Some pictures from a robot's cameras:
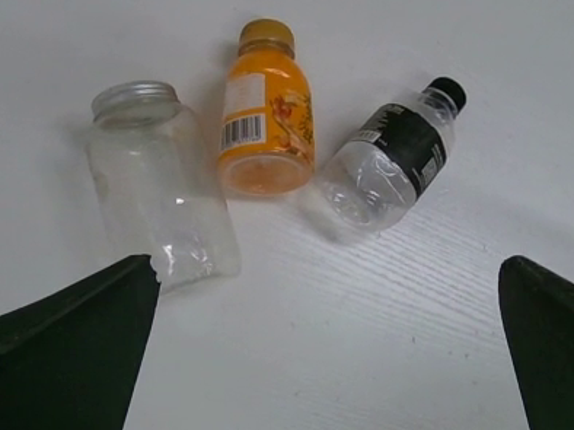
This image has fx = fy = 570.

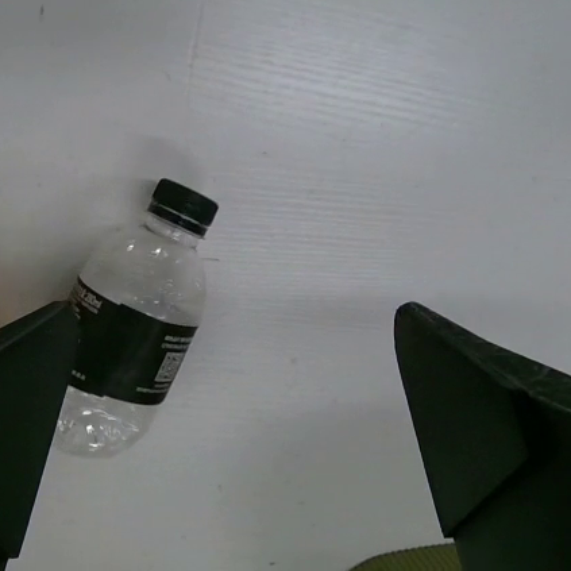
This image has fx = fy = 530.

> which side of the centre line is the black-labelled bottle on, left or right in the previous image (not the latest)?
Right
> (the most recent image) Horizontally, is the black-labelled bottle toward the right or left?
Left
